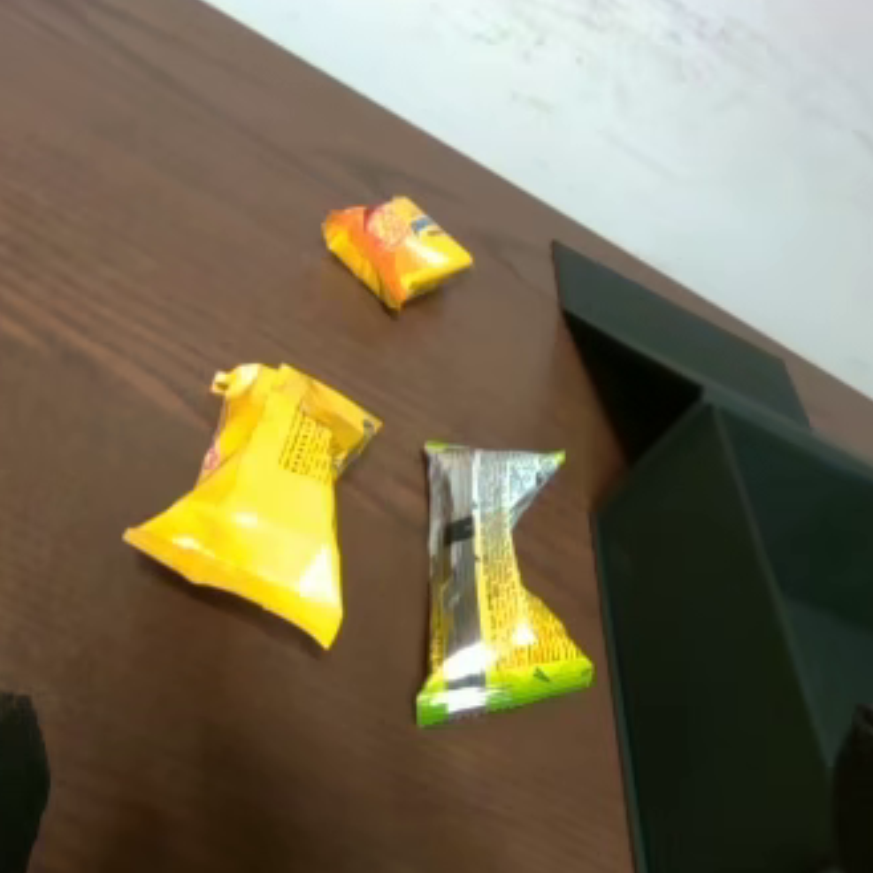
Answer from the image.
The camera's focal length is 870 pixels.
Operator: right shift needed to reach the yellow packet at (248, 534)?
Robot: No
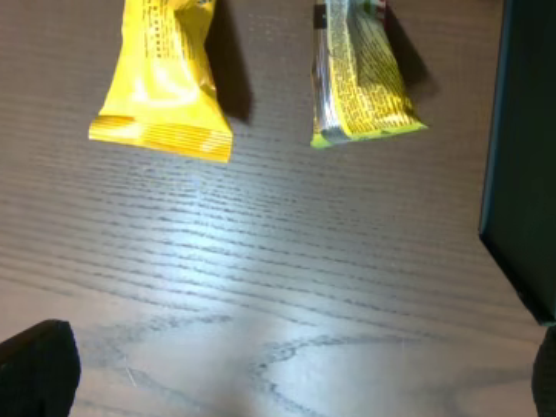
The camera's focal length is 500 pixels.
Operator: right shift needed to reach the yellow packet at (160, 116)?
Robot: No
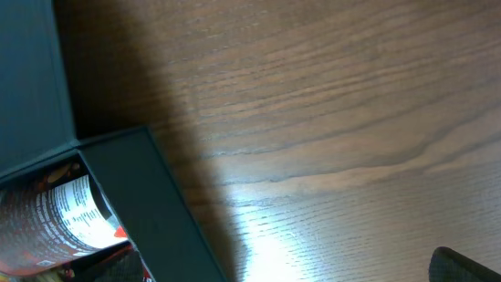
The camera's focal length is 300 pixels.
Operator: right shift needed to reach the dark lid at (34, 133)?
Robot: No
